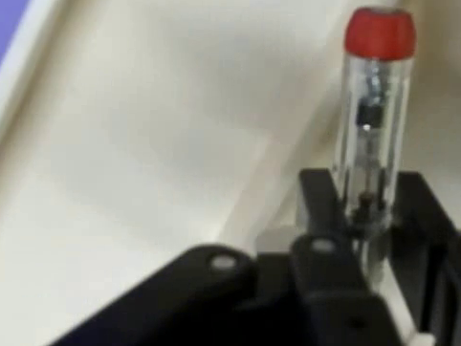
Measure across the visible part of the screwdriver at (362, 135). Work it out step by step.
Real size ≈ 1.4 cm
Edge pixels: (337, 133), (402, 140)
Size in the image = √((402 - 337)² + (140 - 133)²) = 65 px
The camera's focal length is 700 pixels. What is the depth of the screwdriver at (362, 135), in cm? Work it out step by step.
Distance = focal length · real size / size in the image = 700 · 1.4 / 65 = 15.1 cm
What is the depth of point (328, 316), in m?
0.10
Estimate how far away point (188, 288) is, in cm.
11.3
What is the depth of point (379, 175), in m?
0.16
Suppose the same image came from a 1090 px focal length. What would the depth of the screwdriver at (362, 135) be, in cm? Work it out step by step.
Distance = focal length · real size / size in the image = 1090 · 1.4 / 65 = 23.5 cm
